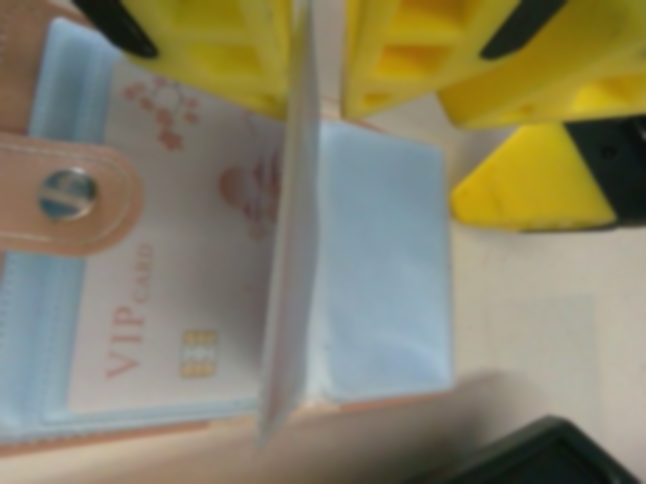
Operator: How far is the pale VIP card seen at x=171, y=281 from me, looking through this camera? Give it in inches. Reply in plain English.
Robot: The camera sees the pale VIP card seen at x=171, y=281 at a depth of 3.9 in.
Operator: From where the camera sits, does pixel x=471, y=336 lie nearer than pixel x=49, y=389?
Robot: No
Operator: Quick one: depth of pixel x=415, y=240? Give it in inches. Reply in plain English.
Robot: The range from the camera to pixel x=415, y=240 is 6.3 in.
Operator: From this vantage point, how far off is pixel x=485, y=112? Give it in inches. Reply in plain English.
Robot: The z-distance from the camera to pixel x=485, y=112 is 3.0 in.
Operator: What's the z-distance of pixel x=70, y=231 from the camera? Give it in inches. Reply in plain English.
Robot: Pixel x=70, y=231 appears at a camera distance of 3.5 in.
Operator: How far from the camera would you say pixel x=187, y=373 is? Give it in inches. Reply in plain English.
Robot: Measured from the camera, pixel x=187, y=373 is 4.0 in away.
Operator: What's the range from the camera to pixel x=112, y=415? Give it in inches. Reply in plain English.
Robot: The picture puts pixel x=112, y=415 at a depth of 3.6 in.
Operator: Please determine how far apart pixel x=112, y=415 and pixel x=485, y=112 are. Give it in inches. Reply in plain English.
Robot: The 3D distance between pixel x=112, y=415 and pixel x=485, y=112 comes to 4.2 in.
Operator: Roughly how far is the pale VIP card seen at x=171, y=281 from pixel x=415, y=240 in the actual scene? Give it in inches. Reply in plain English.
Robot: The Euclidean distance from the pale VIP card seen at x=171, y=281 to pixel x=415, y=240 measures 3.8 in.
